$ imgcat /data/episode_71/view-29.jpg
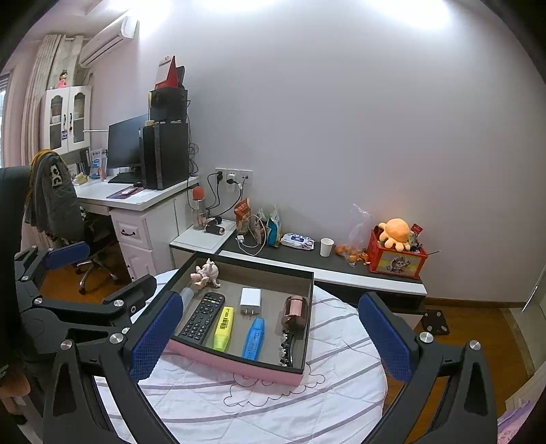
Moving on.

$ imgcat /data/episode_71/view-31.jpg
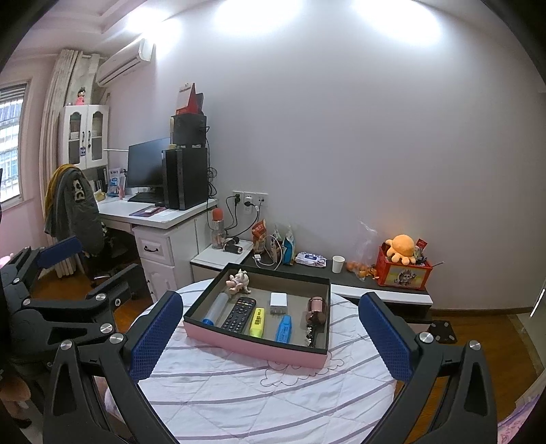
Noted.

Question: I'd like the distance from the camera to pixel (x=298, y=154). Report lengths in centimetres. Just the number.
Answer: 119.6

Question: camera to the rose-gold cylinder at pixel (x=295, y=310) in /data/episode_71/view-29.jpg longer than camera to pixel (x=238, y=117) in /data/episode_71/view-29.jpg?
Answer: No.

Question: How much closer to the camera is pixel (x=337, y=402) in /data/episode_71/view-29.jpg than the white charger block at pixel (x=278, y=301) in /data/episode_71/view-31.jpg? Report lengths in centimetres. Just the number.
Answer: 24.3

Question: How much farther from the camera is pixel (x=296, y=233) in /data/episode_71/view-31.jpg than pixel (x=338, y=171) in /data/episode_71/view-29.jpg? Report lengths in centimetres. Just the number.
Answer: 27.5

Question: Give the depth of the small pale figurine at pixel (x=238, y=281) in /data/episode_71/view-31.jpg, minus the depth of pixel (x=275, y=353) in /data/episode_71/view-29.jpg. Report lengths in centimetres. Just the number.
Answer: 20.8

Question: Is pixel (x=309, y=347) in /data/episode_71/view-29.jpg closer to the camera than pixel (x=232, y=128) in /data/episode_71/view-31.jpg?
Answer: Yes.

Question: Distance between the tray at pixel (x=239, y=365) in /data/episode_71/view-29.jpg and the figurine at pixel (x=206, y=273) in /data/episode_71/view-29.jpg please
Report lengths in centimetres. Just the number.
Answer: 22.6

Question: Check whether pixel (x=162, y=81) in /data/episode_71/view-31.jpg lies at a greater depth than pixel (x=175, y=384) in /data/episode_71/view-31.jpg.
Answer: Yes.

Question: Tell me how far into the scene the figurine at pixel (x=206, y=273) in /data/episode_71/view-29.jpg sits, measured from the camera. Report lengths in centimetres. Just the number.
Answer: 44.0

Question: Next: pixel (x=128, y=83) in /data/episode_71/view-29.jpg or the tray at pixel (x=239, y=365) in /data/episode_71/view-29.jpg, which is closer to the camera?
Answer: tray at pixel (x=239, y=365) in /data/episode_71/view-29.jpg

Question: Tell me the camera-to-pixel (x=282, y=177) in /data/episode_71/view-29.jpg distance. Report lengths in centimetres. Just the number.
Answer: 117.9

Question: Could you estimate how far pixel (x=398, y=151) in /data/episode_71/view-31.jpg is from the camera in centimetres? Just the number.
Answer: 100.2

